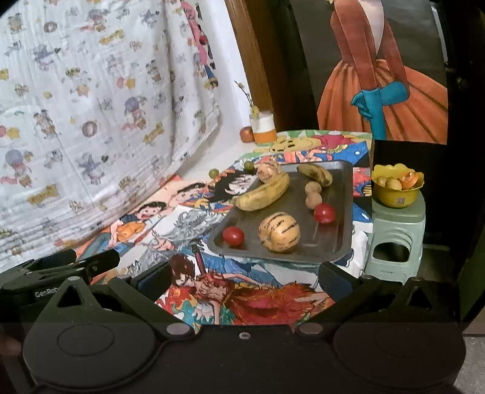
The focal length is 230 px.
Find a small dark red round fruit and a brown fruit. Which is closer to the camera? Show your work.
Small dark red round fruit: pixel (324, 214), depth: about 31.4 cm
Brown fruit: pixel (278, 232), depth: about 27.3 cm
Comparison: 27.3 < 31.4
Answer: brown fruit
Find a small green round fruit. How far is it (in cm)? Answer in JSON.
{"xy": [214, 173], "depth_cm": 60.2}
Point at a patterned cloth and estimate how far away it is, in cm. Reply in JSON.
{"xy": [108, 101], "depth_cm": 40.6}
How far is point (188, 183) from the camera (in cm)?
61.5
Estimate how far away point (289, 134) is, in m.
0.787
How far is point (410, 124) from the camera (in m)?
0.710
